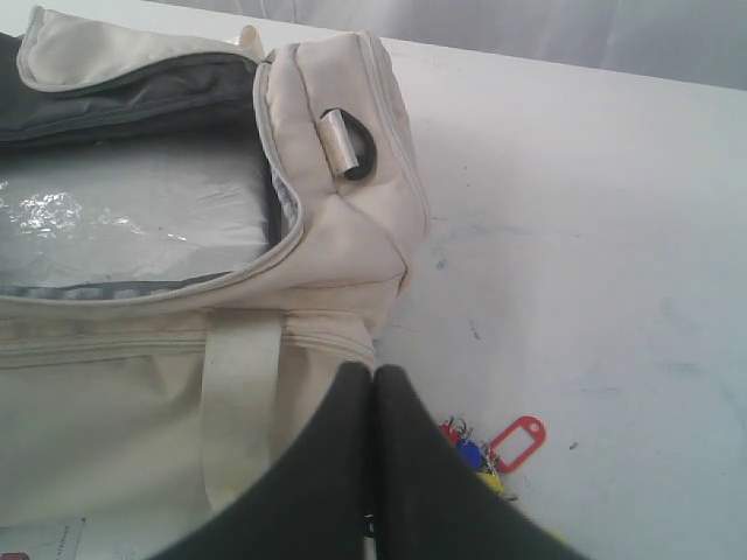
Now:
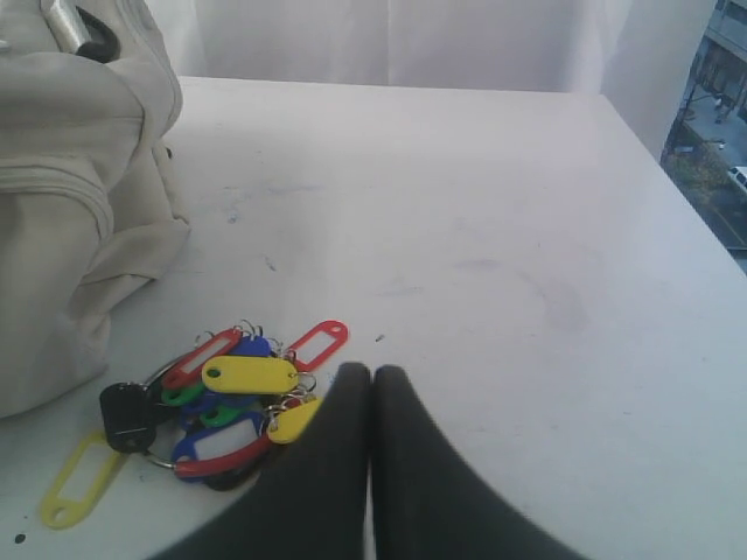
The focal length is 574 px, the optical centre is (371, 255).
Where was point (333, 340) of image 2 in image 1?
[531, 440]
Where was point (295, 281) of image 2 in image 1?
[498, 358]
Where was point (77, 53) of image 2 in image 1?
[345, 175]
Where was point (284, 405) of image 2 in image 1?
hidden
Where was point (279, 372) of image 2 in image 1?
hidden
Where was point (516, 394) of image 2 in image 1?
[699, 544]
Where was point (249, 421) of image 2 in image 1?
hidden
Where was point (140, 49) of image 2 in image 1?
[395, 161]
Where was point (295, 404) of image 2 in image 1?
hidden
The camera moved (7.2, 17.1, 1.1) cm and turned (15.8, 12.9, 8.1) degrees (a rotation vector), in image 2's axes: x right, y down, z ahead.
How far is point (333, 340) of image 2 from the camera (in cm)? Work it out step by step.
In image 1: (531, 440)
Lens distortion: small
Corrected for the turn = (531, 440) rotated by (-15.8, -12.9, -8.1) degrees = (448, 605)
Disparity in y = 605 - 340 = 265 px
Pixels from centre = 605 - 255 = 350 px
Depth = (focal length * move down - pixels from centre * move ahead) / disparity = (574 * 17.1 - 350 * 1.1) / 265 = (9815.4 - 385) / 265 = 9430.4 / 265 = 35.6 cm
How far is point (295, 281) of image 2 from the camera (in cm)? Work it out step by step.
In image 1: (498, 358)
Lens distortion: small
Corrected for the turn = (498, 358) rotated by (-15.8, -12.9, -8.1) degrees = (397, 517)
Disparity in y = 517 - 281 = 236 px
Pixels from centre = 517 - 255 = 262 px
Depth = (focal length * move down - pixels from centre * move ahead) / disparity = (574 * 17.1 - 262 * 1.1) / 236 = (9815.4 - 288.2) / 236 = 9527.2 / 236 = 40.4 cm
